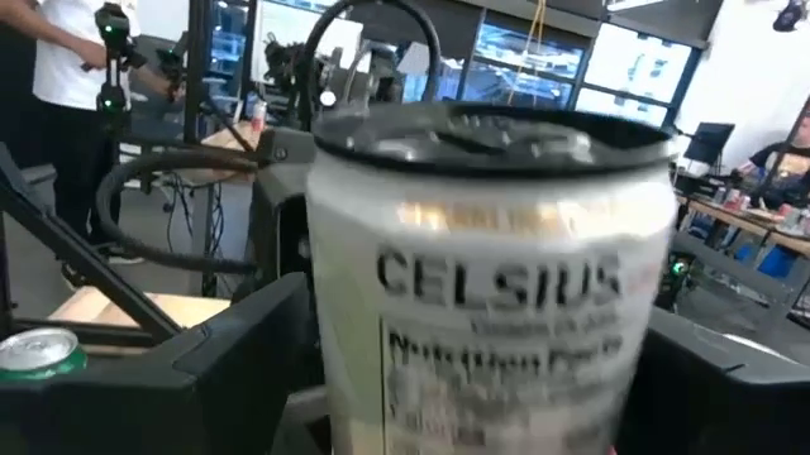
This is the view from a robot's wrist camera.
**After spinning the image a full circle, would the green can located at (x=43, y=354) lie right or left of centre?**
left

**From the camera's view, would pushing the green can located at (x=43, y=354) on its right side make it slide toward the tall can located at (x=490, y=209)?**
no

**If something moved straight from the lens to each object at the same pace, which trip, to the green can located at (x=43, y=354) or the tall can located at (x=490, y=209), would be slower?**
the green can

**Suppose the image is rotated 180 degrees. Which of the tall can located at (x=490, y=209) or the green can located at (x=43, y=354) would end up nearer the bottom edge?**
the tall can

